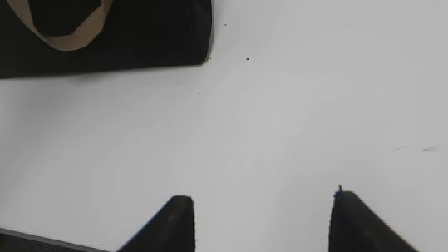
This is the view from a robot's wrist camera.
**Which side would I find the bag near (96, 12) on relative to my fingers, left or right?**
left

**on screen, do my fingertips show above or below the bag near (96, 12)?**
below

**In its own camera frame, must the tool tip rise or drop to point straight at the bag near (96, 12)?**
up

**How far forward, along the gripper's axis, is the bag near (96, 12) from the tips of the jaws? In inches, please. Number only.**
13.2

